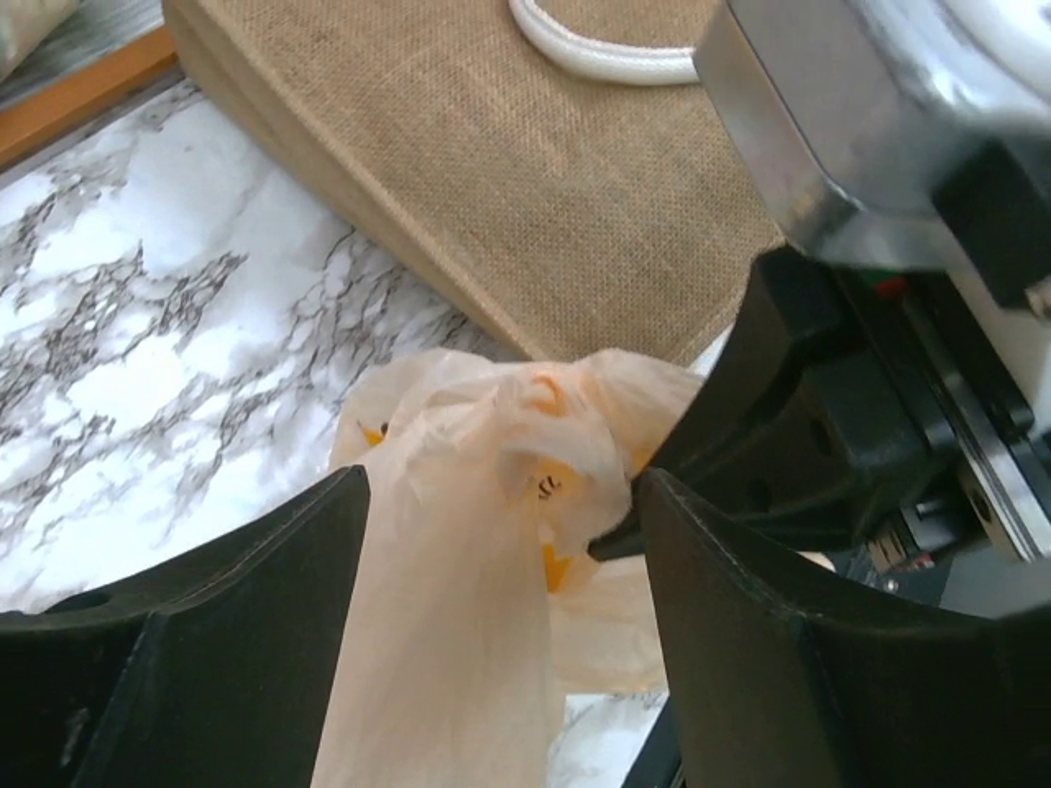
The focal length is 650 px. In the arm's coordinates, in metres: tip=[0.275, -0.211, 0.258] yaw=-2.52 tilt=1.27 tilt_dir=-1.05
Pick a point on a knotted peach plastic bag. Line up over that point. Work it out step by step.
Knotted peach plastic bag: at (501, 467)
Where the gripper would land: (381, 586)
Error right in the image ≈ 0.014 m
Error up in the image ≈ 0.017 m
Image right, in the arm's axes = (cos(yaw), sin(yaw)) = (cos(-2.52), sin(-2.52)) = (-0.813, -0.582)
Image up, in the arm's axes = (-sin(yaw), cos(yaw)) = (0.582, -0.813)
Move = error right × image right + error up × image up = 0.014 × (-0.813, -0.582) + 0.017 × (0.582, -0.813) = (-0.001, -0.022) m
Goal = tip + move = (0.275, -0.211) + (-0.001, -0.022) = (0.274, -0.233) m
Distance to move = √((-0.001)² + (-0.022)²) = 0.022 m
Lined up before the move (within 0.02 m)? 0.022 ≥ 0.02, so no
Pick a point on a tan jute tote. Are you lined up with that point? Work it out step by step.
Tan jute tote: at (585, 214)
Where the gripper would land: (381, 586)
Error right in the image ≈ 0.066 m
Error up in the image ≈ 0.159 m
Image right, in the arm's axes = (cos(yaw), sin(yaw)) = (cos(-2.52), sin(-2.52)) = (-0.813, -0.582)
Image up, in the arm's axes = (-sin(yaw), cos(yaw)) = (0.582, -0.813)
Move = error right × image right + error up × image up = 0.066 × (-0.813, -0.582) + 0.159 × (0.582, -0.813) = (0.039, -0.168) m
Goal = tip + move = (0.275, -0.211) + (0.039, -0.168) = (0.314, -0.379) m
Distance to move = √(0.039² + (-0.168)²) = 0.172 m
Lined up (within 0.02 m)? 0.172 ≥ 0.02, so no
